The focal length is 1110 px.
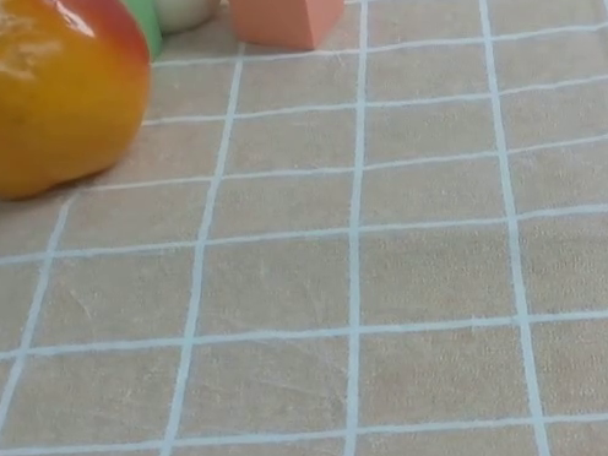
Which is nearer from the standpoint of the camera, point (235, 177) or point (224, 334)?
point (224, 334)

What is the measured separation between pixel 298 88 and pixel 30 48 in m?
0.100

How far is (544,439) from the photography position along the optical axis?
259 mm

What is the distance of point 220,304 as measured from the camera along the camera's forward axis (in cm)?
31.7

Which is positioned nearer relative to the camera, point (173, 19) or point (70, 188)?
point (70, 188)

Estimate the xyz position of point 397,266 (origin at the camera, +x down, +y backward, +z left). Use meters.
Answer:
(0.011, -0.312, -0.026)

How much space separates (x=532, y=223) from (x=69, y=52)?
5.99 inches

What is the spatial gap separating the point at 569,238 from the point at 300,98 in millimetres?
129

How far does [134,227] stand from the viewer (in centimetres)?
35.4

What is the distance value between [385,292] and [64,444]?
0.094 metres

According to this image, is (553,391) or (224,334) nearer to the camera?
(553,391)

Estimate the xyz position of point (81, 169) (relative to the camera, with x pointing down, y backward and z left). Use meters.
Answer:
(-0.019, -0.373, 0.073)

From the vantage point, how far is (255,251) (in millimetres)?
331

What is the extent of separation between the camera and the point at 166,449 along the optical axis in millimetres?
278

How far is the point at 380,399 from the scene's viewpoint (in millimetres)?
276

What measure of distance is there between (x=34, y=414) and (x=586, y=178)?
6.77 inches

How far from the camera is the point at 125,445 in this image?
0.926ft

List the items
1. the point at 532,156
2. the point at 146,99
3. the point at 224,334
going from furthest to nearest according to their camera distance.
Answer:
the point at 146,99
the point at 532,156
the point at 224,334

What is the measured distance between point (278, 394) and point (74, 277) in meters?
0.088

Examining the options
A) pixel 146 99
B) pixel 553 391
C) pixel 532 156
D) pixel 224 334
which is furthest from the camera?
pixel 146 99

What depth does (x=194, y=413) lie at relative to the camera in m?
0.286

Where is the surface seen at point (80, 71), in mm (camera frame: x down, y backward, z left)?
(-48, -356, 69)

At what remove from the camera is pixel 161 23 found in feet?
1.493
